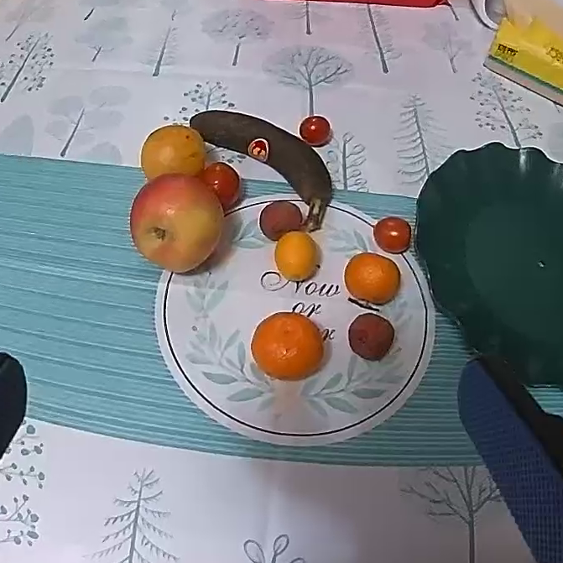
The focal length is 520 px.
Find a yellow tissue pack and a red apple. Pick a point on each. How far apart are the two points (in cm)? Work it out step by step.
Yellow tissue pack: at (539, 50), depth ≈ 51.2 cm
Red apple: at (176, 221), depth ≈ 34.8 cm
Offset across the image ≈ 44.5 cm
Depth offset = 51.2 - 34.8 = 16.4 cm
Straight-line distance = sqrt(offset across the image^2 + depth offset^2) = sqrt(44.5^2 + 16.4^2) = 47.4 cm
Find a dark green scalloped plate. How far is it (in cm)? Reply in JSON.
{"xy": [530, 254], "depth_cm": 39.1}
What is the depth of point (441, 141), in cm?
48.1
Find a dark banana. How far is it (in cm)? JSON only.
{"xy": [255, 138], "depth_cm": 43.6}
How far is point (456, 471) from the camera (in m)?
0.29
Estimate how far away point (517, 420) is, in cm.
8.2
